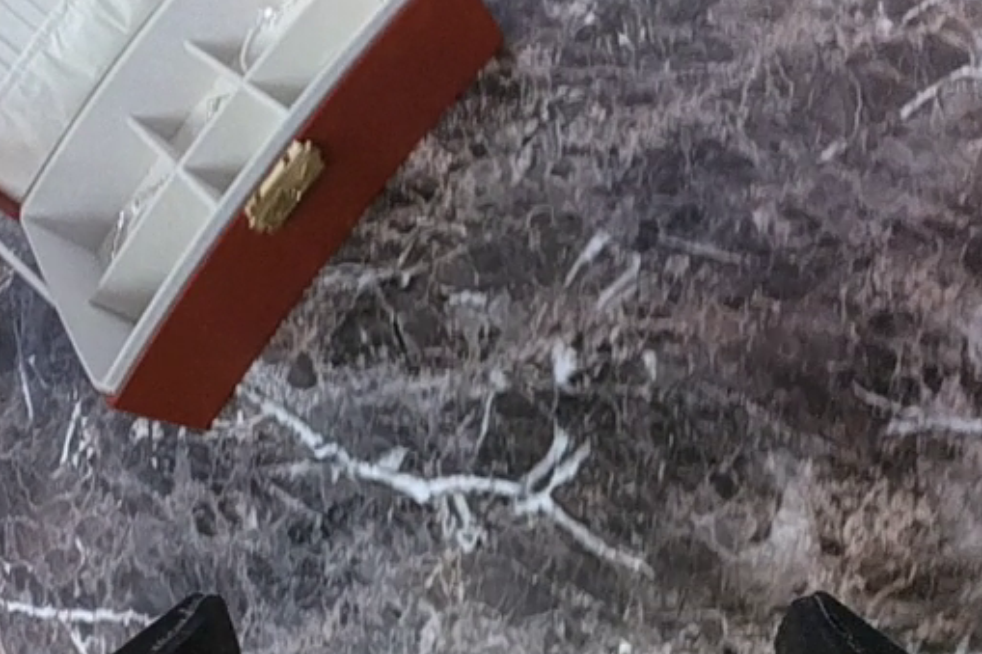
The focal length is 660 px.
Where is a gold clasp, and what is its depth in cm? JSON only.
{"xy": [280, 193], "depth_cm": 24.1}
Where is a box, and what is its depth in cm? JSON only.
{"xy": [182, 78], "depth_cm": 34.2}
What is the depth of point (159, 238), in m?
0.302
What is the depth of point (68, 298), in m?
0.274
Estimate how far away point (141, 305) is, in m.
0.312
